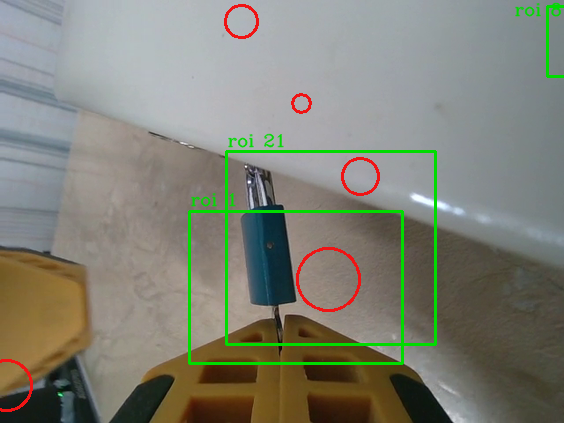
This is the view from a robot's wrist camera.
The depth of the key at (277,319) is 8.8 centimeters.
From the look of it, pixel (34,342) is 12.3 centimeters from the camera.
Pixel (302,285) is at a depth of 14.5 centimeters.
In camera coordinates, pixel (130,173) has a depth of 30.9 centimeters.
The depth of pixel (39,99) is 51.2 centimeters.
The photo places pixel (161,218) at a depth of 25.2 centimeters.
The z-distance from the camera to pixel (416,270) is 11.1 centimeters.
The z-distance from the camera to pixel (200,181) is 21.6 centimeters.
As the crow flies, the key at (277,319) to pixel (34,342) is 9.6 centimeters.
